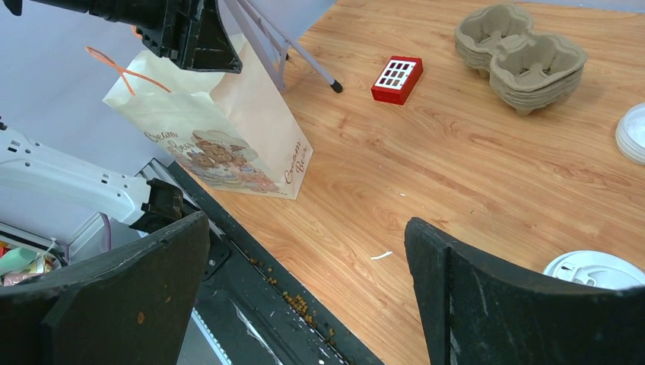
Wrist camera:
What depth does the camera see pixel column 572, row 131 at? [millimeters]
483 mm
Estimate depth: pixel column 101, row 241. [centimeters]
73.7 cm
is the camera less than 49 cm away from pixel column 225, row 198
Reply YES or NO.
NO
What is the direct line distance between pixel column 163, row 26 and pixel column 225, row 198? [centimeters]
40.2 cm
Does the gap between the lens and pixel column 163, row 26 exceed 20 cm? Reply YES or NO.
YES
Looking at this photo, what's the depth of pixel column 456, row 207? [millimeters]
486 mm
